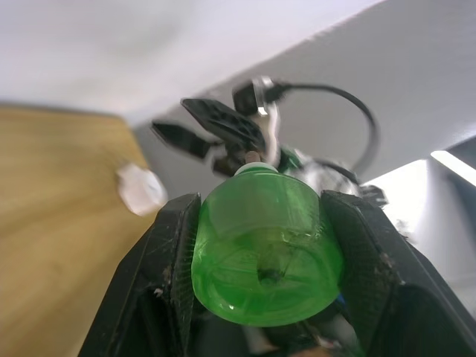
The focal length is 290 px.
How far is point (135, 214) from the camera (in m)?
0.445
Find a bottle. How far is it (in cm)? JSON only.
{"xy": [263, 257], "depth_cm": 8.0}
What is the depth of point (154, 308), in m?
0.060
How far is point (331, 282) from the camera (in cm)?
8.2
